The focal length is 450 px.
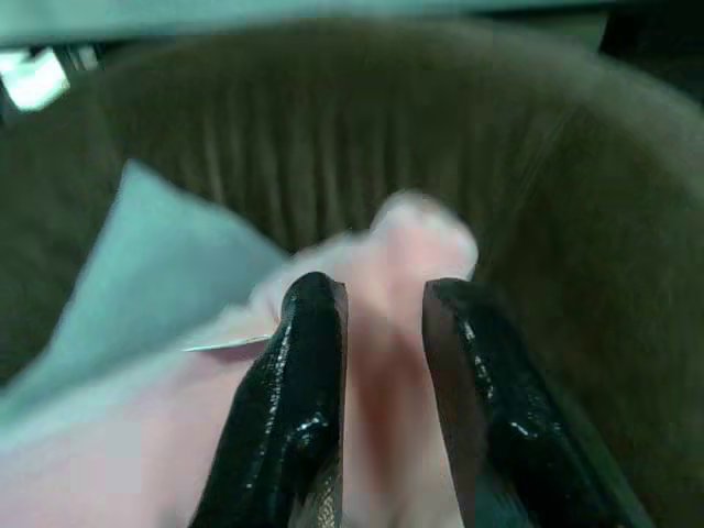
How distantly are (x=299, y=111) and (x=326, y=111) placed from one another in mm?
27

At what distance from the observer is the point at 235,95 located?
44.3 cm

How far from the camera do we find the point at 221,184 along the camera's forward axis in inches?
18.08

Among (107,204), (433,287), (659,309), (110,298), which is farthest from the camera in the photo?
(107,204)

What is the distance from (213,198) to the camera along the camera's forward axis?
0.462 meters

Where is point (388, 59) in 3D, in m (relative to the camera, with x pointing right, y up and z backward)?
(0.035, 0.187, -0.417)

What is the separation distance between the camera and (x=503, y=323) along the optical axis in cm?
7.3

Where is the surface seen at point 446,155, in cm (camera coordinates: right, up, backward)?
(8.5, 9.4, -40.3)

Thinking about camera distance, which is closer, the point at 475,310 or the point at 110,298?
the point at 475,310

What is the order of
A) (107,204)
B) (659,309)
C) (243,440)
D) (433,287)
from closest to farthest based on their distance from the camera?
(243,440) → (433,287) → (659,309) → (107,204)

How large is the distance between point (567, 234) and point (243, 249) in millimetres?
273

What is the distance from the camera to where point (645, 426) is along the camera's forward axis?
0.303 m

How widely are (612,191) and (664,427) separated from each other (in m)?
0.167

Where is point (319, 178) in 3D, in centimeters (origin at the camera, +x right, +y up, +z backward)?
(-3.2, 8.1, -44.6)

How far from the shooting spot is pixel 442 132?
40.2 centimetres

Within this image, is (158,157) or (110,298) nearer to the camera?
(110,298)

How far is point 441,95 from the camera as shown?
0.401 m

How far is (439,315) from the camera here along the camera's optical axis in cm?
8.4

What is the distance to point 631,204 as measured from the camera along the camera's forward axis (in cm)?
32.6

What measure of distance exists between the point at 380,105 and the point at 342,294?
1.179 ft

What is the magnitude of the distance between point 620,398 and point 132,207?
432mm

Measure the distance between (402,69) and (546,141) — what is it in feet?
0.475
